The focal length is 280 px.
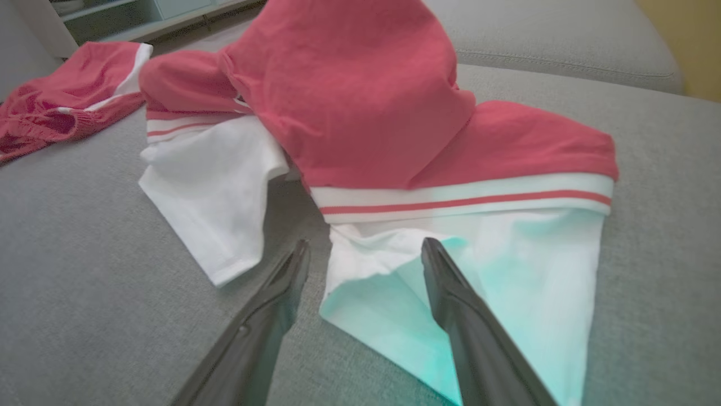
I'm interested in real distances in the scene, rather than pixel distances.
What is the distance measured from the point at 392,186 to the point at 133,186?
0.200 m

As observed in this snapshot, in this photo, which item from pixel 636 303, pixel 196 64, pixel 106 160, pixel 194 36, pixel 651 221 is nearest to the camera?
pixel 636 303

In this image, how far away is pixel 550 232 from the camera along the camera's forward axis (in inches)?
5.21

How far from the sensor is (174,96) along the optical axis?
0.173 meters

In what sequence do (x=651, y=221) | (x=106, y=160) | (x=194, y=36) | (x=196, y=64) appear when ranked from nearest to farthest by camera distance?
(x=651, y=221), (x=196, y=64), (x=106, y=160), (x=194, y=36)

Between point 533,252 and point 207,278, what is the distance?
0.542 ft

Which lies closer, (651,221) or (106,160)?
(651,221)

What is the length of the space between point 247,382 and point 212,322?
88mm

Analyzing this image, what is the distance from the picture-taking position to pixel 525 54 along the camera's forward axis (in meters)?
0.437

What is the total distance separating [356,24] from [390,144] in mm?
53

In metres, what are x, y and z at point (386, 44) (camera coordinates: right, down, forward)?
(0.011, -0.080, 0.121)

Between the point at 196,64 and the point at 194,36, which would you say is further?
the point at 194,36

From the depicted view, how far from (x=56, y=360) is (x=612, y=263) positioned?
11.32 inches

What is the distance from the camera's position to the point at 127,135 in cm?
26.0

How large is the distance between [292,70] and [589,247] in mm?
160

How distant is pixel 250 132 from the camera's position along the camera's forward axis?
15.4 centimetres

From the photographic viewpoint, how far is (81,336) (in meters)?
0.144

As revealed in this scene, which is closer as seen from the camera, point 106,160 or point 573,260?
point 573,260

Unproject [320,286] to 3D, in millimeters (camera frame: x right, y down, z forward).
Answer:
(-20, 30, 136)

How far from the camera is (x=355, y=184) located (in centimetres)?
14.0

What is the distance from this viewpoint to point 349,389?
0.361ft

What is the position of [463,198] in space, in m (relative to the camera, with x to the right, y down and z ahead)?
(0.053, -0.014, 0.144)

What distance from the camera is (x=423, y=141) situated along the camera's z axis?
0.131 m
